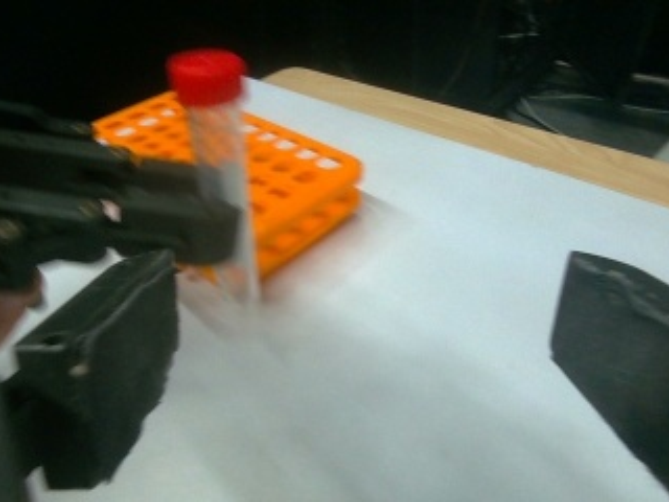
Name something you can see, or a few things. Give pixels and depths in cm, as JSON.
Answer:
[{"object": "tube", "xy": [218, 178], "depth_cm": 14.7}]

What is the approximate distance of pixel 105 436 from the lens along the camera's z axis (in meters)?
0.067

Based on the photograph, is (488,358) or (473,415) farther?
(488,358)

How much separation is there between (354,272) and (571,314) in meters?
0.216

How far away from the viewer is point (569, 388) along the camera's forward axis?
0.225 metres

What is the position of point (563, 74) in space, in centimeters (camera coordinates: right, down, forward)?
(93.8, -72.6, 188.5)

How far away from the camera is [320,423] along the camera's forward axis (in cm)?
22.1

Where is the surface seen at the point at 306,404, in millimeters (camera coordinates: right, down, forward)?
(-14, 78, 230)

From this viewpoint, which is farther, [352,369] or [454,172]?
[454,172]

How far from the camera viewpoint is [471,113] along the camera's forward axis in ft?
1.605

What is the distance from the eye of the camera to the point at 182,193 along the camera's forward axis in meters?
0.162

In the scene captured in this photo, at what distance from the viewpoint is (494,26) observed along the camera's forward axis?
55.27 inches

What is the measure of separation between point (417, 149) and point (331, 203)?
0.130 metres

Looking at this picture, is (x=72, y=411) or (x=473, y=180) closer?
(x=72, y=411)

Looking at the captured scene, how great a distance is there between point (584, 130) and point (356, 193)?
5.166ft

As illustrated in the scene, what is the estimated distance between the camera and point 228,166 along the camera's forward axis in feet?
0.477

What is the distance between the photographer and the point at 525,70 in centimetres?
174.8

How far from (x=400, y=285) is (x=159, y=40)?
44.47 inches
